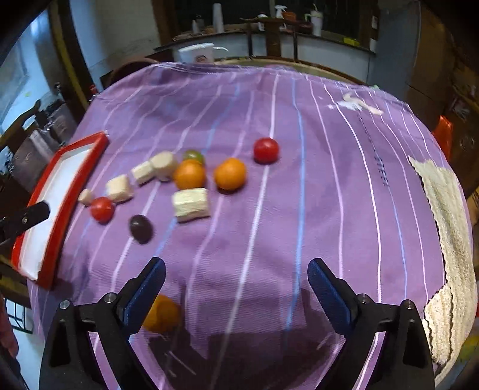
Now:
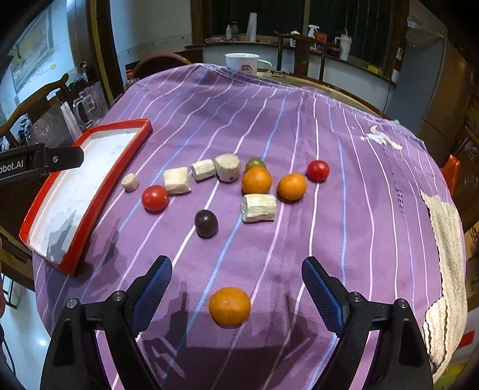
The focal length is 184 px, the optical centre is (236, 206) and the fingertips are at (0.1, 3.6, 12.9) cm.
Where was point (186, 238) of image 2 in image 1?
[127, 245]
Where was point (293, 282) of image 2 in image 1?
[225, 287]
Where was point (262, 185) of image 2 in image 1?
[191, 179]
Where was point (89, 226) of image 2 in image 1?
[58, 243]
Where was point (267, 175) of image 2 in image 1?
[198, 167]
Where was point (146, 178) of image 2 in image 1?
[99, 190]
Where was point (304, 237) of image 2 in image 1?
[244, 232]
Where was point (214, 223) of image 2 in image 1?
[148, 227]
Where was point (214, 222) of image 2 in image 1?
[147, 226]
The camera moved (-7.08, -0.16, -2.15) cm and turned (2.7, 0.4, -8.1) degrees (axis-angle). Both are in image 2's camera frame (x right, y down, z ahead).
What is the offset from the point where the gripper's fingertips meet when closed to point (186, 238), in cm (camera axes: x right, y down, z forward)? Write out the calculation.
Same point in image 1: (127, 245)
Lens distortion: too large to triangulate
Depth by eye ≈ 19.0 cm
Right of the camera ≈ -5.4 cm
Down from the camera ≈ 3.3 cm
From the fingertips = (right, down, depth) - fingertips = (-5.4, 3.3, 19.0) - (0.1, 3.6, 12.9) = (-5.5, -0.3, 6.1) cm
Between the fingers? no
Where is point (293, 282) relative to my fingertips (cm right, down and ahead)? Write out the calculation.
Same point in image 1: (225, 287)
Lens distortion: too large to triangulate
Depth by eye ≈ 15.8 cm
Right of the camera ≈ 5.3 cm
Down from the camera ≈ 7.1 cm
From the fingertips = (right, down, depth) - fingertips = (5.3, 7.1, 15.8) - (0.1, 3.6, 12.9) = (5.2, 3.5, 2.9) cm
Between the fingers? no
